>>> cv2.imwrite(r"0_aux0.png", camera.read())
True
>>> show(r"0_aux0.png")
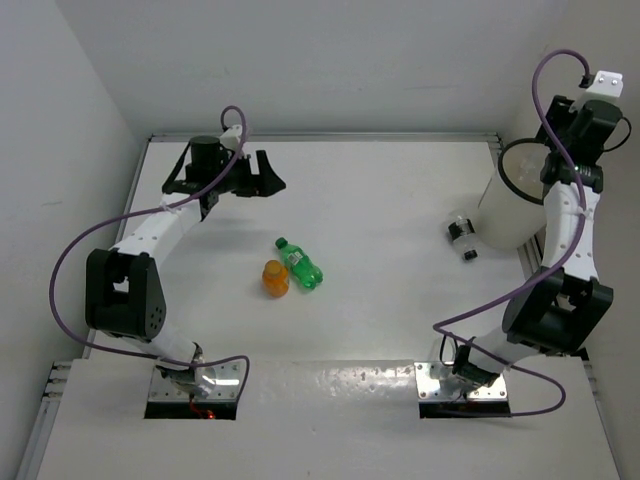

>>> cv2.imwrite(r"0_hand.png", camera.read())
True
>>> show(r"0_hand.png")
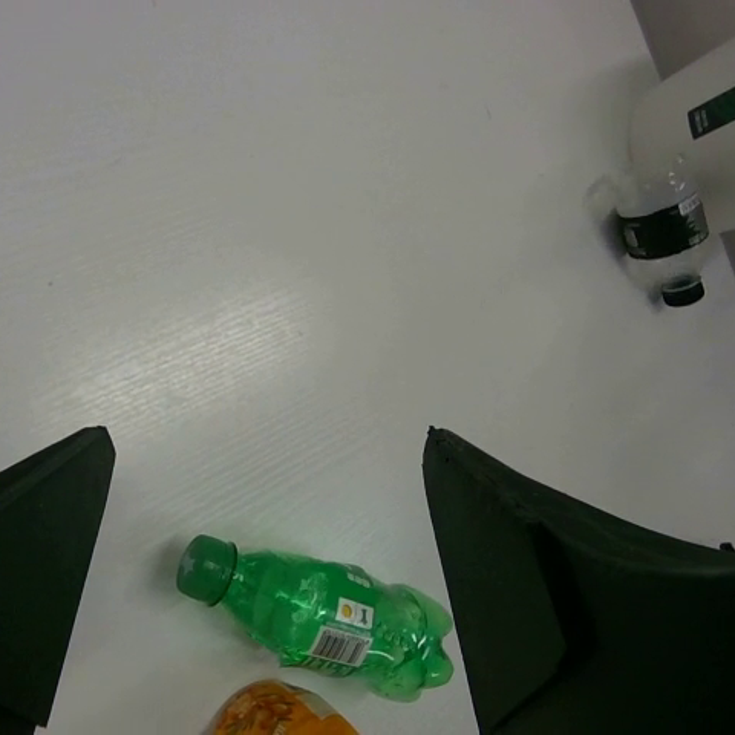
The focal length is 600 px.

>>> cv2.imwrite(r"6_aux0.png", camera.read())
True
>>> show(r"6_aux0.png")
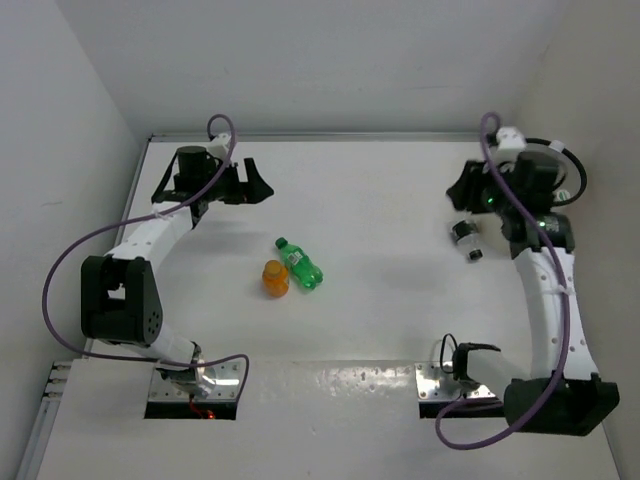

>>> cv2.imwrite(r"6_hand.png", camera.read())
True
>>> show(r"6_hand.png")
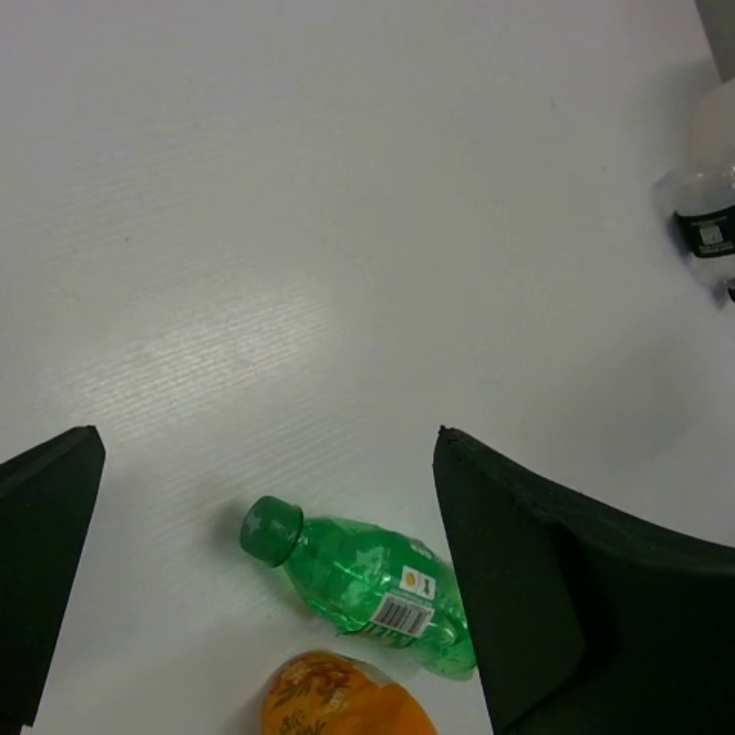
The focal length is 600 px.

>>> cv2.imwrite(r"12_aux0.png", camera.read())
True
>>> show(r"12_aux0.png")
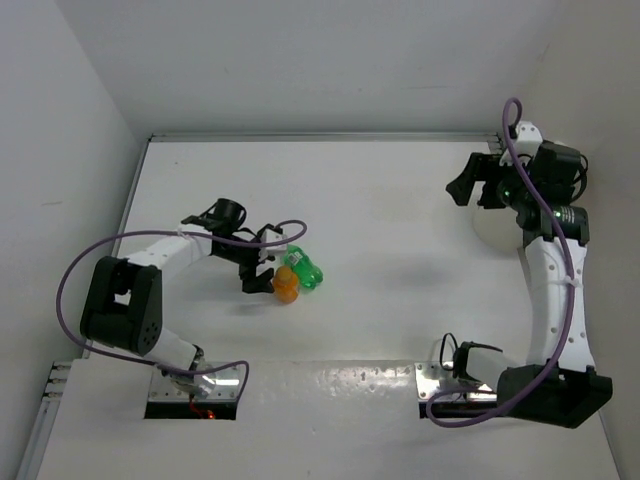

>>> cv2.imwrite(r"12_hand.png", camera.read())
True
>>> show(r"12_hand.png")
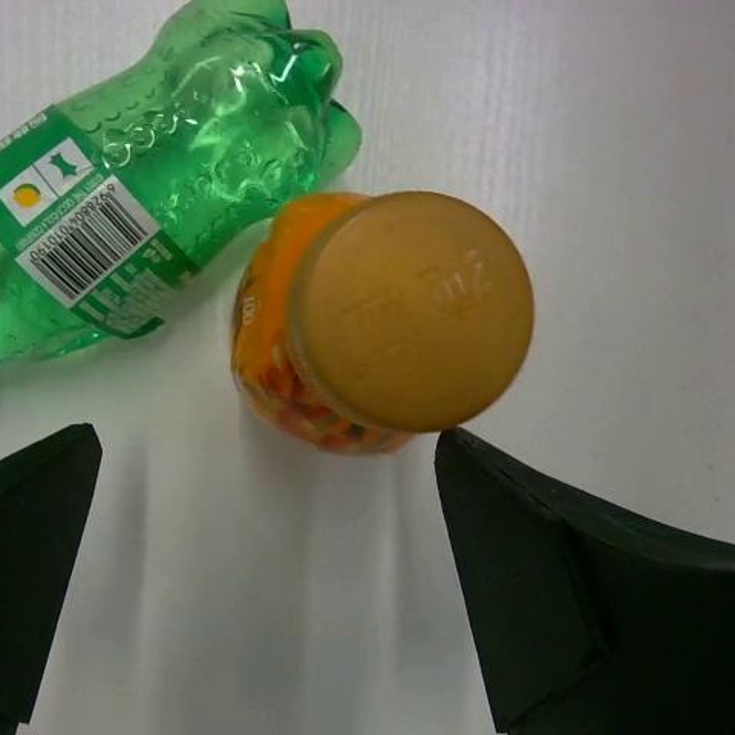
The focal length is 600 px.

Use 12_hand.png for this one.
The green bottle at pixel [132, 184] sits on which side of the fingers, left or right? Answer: Horizontally, the green bottle at pixel [132, 184] is offset from the gripper to the left.
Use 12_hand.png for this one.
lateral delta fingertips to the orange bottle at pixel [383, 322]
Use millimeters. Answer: To be in line with the orange bottle at pixel [383, 322], the fingertips should slide 21 mm right.
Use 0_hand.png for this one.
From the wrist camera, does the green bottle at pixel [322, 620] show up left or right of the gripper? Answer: Horizontally, the green bottle at pixel [322, 620] is offset from the gripper to the right.
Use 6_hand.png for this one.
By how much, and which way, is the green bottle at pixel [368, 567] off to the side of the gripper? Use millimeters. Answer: The off-center distance of the green bottle at pixel [368, 567] from the gripper centerline is 45 mm right.
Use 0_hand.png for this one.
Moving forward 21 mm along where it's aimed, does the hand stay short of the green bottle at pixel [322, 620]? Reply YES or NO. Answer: NO
